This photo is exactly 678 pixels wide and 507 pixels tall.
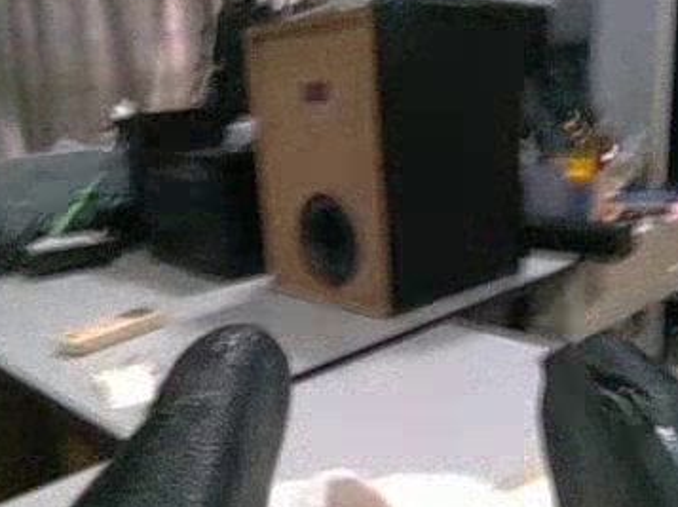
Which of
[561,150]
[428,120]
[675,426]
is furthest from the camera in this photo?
[561,150]

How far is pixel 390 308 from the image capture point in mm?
893

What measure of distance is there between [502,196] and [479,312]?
0.152 m

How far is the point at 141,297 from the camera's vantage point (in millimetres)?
1048

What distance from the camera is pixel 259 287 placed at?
1.063 meters

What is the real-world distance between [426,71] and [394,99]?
0.190ft

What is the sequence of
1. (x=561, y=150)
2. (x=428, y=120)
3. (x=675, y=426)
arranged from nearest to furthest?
(x=675, y=426), (x=428, y=120), (x=561, y=150)

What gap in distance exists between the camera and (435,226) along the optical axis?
0.924 m

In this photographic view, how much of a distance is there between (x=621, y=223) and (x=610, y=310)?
174 mm

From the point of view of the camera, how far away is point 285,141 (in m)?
0.965

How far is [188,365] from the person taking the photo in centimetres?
8.8

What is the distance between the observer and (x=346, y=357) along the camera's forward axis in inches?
32.07

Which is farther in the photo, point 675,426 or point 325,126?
point 325,126

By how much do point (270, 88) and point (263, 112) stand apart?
0.037m

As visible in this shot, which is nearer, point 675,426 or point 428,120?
point 675,426

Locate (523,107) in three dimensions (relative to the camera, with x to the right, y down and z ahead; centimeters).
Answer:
(23.4, -18.3, 99.7)

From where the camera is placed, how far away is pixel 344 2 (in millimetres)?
900

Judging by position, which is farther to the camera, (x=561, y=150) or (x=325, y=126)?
(x=561, y=150)

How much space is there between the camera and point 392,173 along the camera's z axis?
0.869 meters

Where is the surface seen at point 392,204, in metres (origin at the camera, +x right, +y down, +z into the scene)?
(0.059, -0.052, 0.873)

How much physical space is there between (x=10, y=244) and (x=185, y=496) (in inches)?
51.90

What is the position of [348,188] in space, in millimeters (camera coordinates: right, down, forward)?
(10, -72, 901)

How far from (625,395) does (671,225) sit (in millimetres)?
1303
